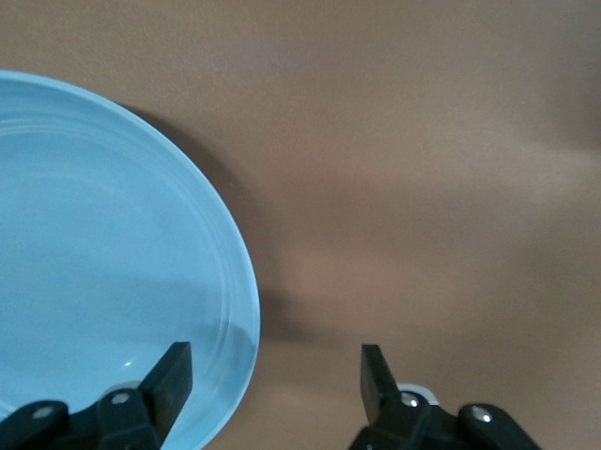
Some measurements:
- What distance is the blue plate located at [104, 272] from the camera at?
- 17.6cm
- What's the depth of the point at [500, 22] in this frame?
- 15.7cm
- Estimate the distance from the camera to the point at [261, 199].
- 17.3cm
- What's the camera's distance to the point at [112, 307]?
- 18.0cm
